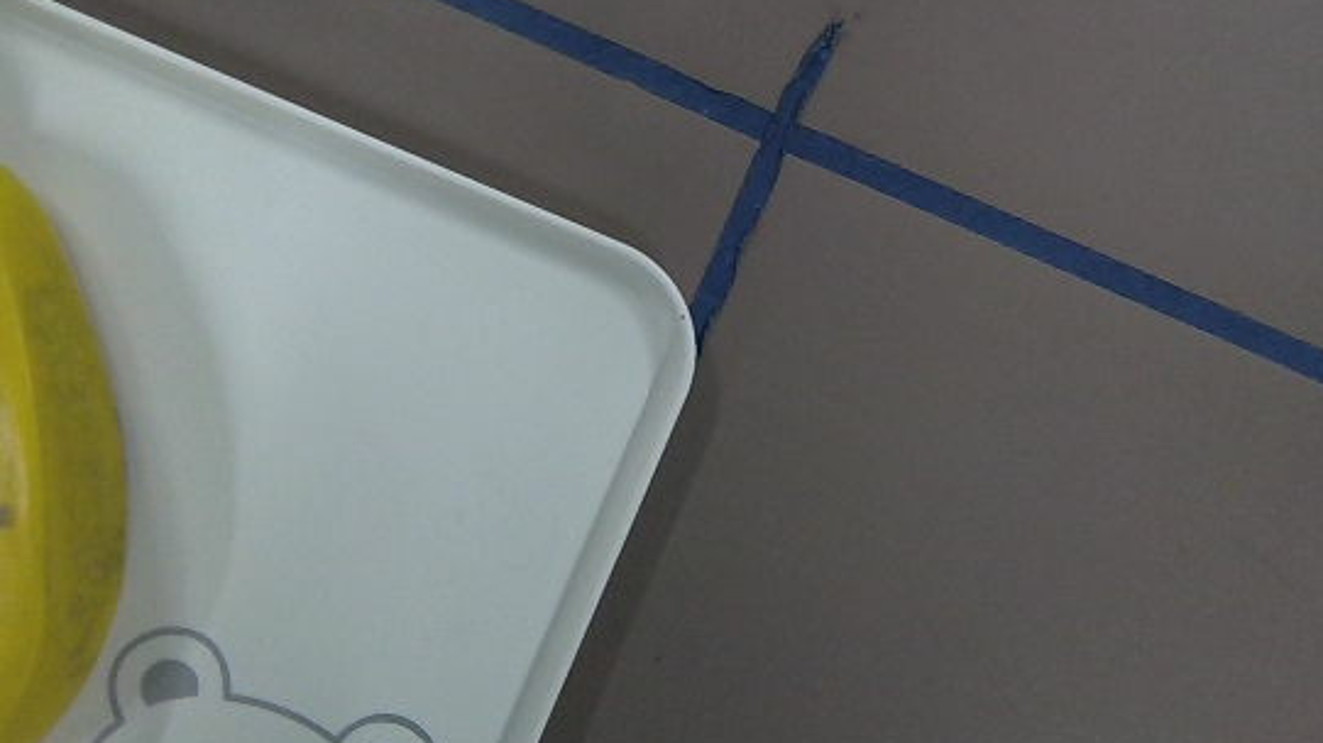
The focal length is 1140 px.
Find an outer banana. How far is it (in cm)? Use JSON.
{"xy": [40, 424], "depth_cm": 30.8}
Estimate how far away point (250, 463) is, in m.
0.341
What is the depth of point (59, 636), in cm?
31.0
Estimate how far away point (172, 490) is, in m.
0.341
